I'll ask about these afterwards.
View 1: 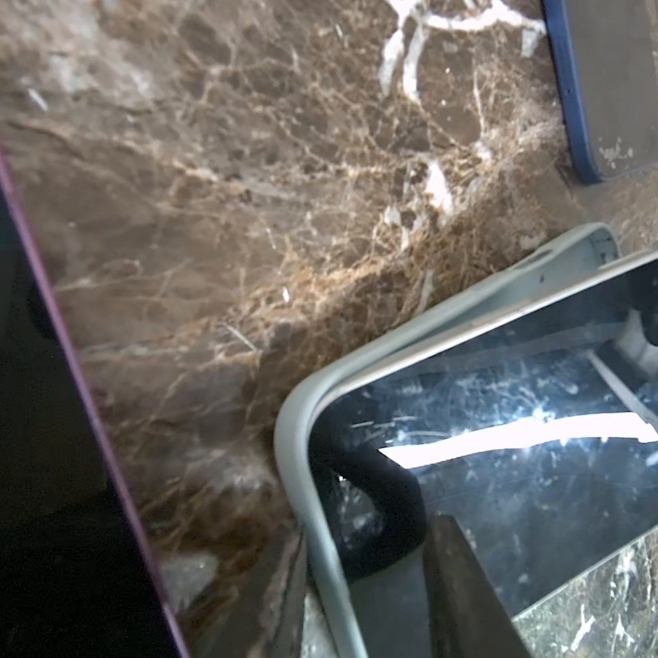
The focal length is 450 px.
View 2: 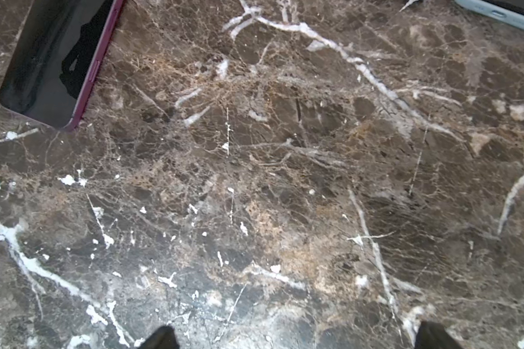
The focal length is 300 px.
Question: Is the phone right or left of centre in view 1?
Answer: right

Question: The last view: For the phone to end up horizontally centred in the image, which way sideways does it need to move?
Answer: right

